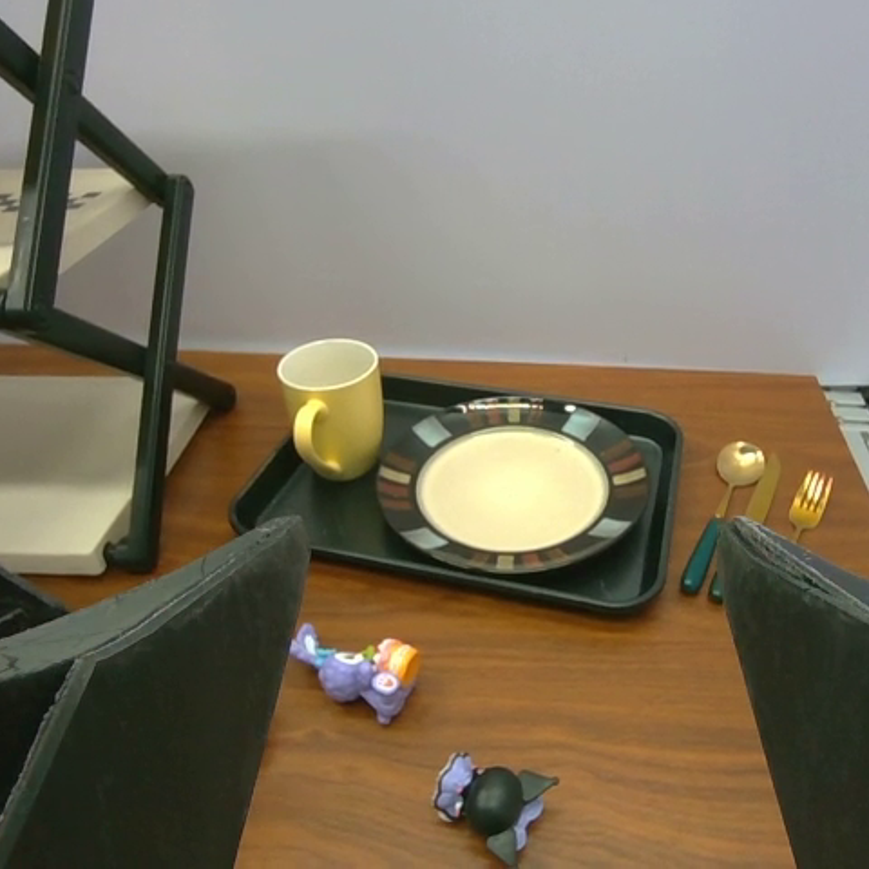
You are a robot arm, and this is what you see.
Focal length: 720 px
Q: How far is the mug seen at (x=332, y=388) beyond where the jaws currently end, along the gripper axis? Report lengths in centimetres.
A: 30.1 centimetres
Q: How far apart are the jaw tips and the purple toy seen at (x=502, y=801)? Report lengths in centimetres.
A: 27.4 centimetres
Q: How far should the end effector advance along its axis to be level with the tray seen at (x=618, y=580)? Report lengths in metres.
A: 0.177 metres
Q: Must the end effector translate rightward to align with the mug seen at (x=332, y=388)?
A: nope
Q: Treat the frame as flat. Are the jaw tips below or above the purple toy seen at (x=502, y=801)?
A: above
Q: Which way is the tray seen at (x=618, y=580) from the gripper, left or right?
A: right
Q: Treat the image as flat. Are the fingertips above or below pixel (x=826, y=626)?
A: above
